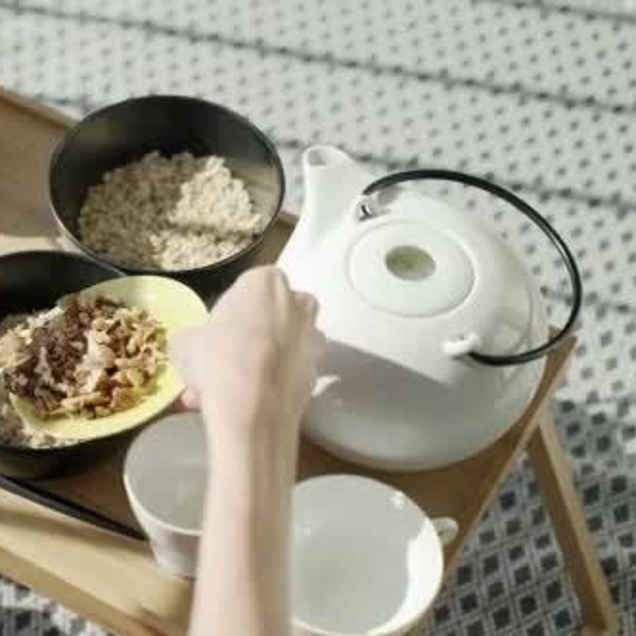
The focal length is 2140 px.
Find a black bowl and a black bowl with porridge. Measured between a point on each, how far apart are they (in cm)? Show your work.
Black bowl: at (167, 138), depth ≈ 140.8 cm
Black bowl with porridge: at (167, 188), depth ≈ 138.5 cm
Difference across the image ≈ 3.4 cm
Depth difference = 140.8 − 138.5 = 2.3 cm
Distance = √(difference across the image² + depth difference²) = √(3.4² + 2.3²) = 4.1 cm
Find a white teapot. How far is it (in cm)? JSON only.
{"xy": [416, 315], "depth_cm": 119.4}
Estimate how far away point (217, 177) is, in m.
1.381
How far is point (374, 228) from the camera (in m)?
1.223
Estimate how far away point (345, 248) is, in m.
1.221
